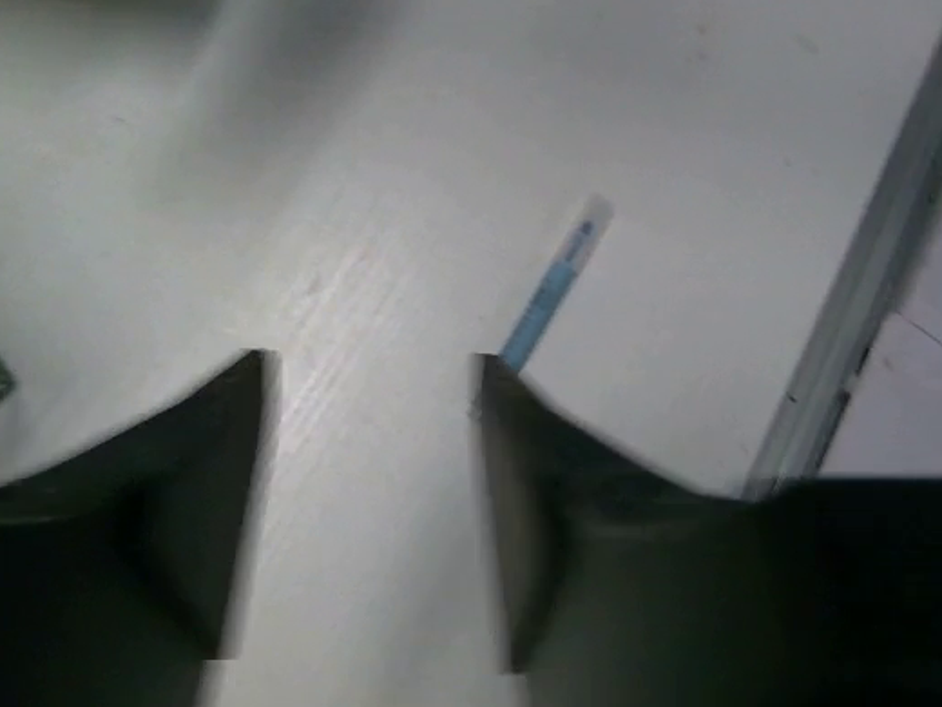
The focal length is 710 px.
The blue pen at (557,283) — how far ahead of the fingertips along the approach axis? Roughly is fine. 5 in
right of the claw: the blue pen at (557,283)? yes
